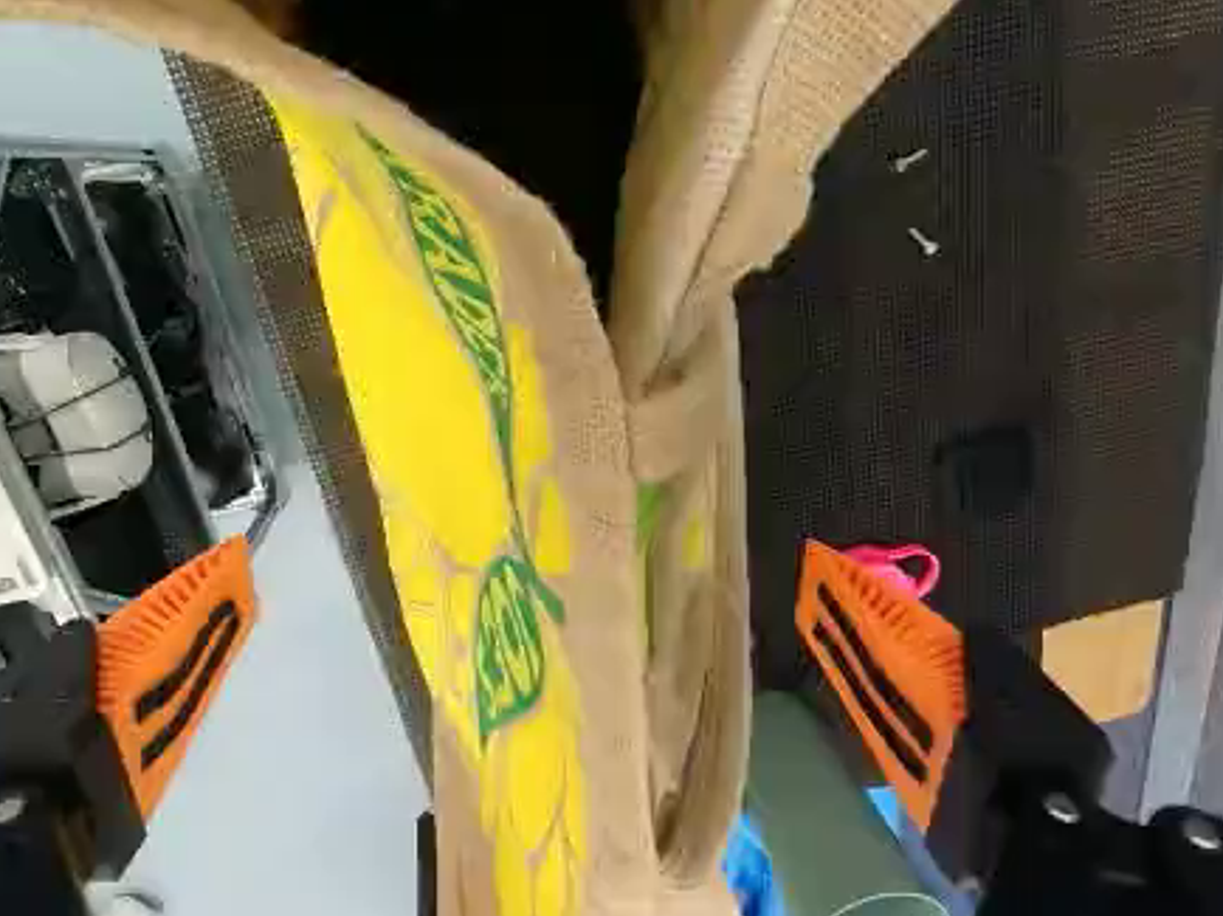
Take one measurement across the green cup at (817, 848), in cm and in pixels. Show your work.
True span ~ 7.8 cm
Edges: (776, 877), (874, 810)
Span in pixels = sqrt((874 - 776)**2 + (877 - 810)**2) = 119 px
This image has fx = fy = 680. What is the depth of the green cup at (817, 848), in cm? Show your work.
Distance from the camera = focal length * true span / span in pixels = 680 * 7.8 / 119 = 44.6 cm
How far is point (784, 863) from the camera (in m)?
0.436
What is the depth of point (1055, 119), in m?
0.415
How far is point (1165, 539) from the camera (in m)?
0.528
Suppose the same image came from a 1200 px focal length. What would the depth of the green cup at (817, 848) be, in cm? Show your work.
Distance from the camera = focal length * true span / span in pixels = 1200 * 7.8 / 119 = 78.7 cm
